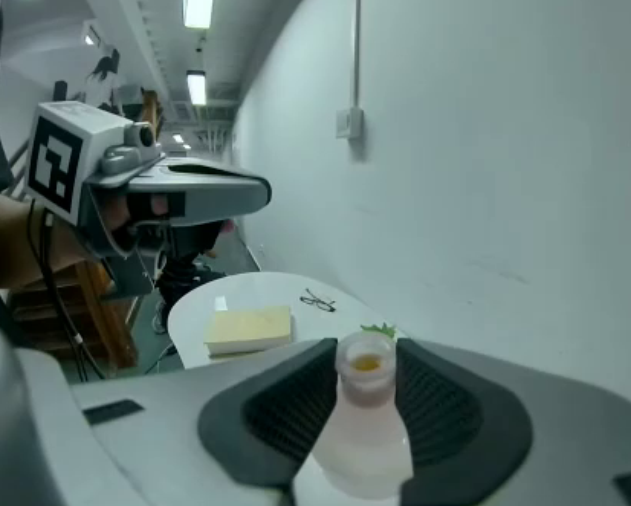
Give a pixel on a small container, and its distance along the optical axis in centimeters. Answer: (367, 433), 35.9 centimetres
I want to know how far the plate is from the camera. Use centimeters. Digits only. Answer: plate not found
